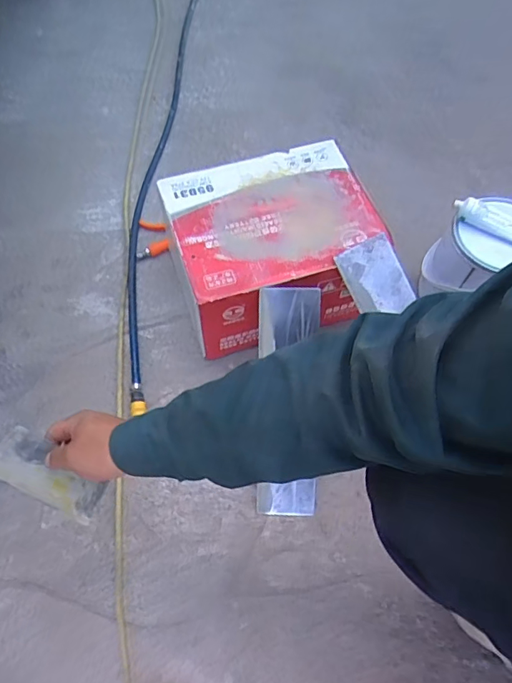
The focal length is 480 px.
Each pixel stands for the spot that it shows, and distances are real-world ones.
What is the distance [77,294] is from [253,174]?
39.1 centimetres

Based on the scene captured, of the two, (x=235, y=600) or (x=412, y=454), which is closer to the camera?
(x=412, y=454)

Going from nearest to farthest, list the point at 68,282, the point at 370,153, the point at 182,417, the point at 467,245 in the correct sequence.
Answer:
the point at 182,417 < the point at 467,245 < the point at 68,282 < the point at 370,153

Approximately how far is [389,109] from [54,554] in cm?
110.6

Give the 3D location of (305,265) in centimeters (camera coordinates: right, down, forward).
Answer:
(7.2, -11.1, 71.6)

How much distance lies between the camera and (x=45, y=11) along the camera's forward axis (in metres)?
1.272

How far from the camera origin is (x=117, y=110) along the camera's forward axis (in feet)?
3.729

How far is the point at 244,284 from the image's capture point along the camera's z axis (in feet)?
2.308

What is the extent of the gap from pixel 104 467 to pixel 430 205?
2.843 feet

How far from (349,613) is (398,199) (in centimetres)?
79.7

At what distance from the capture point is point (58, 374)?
818 mm

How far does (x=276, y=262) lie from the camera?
0.720 m

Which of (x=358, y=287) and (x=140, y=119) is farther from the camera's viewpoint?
(x=140, y=119)

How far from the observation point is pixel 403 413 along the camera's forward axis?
33.7cm

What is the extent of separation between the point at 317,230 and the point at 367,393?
1.463 ft

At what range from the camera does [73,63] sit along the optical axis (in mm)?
1220

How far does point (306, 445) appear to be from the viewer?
1.344 feet

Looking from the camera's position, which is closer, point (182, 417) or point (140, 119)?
point (182, 417)

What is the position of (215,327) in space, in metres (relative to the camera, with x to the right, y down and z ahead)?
(-0.064, -0.021, 0.768)

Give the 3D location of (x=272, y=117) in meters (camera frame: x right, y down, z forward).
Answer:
(0.036, -0.497, 1.101)

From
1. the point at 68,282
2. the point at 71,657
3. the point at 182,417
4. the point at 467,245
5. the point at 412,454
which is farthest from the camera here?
the point at 68,282

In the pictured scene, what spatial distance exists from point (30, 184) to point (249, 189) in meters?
0.542

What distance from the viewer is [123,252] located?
945mm
